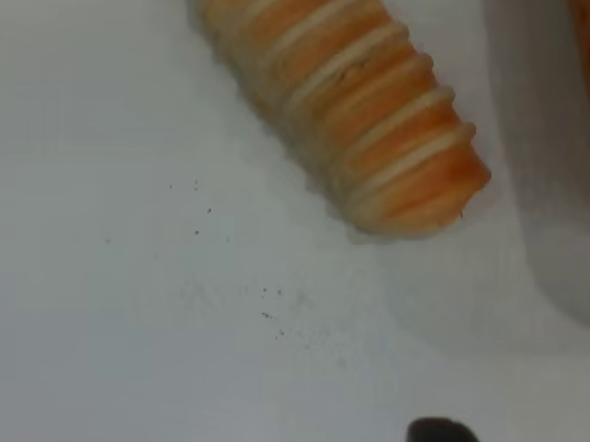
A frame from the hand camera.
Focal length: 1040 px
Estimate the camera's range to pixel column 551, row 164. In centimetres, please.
~44.0 cm
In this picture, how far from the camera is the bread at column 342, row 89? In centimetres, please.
~39.0 cm
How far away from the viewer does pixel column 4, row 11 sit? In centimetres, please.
~41.7 cm
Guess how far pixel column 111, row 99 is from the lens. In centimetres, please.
~41.6 cm
